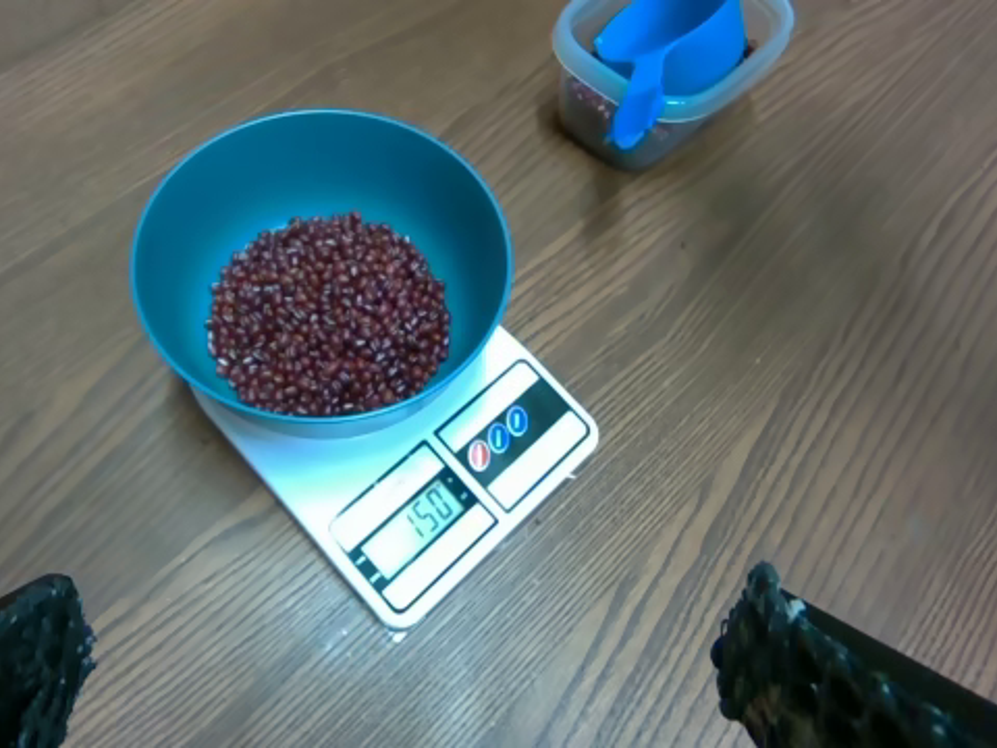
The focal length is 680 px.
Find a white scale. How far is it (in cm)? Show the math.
Pixel: (408, 495)
Opposite edges: (297, 518), (508, 334)
Size in the image = √((508 - 297)² + (518 - 334)²) = 280 px
Real size ≈ 15.0 cm
Distance = focal length · real size / size in the image = 680 · 15.0 / 280 = 36.4 cm
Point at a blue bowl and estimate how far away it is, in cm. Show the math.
Pixel: (316, 163)
Opposite edges: (201, 146), (441, 386)
Size in the image = √((441 - 201)² + (386 - 146)²) = 339 px
Real size ≈ 16.3 cm
Distance = focal length · real size / size in the image = 680 · 16.3 / 339 = 32.7 cm
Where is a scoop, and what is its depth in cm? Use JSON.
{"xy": [686, 48], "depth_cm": 39.4}
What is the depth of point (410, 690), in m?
0.31
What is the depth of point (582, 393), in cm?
38.8
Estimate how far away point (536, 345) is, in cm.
40.1
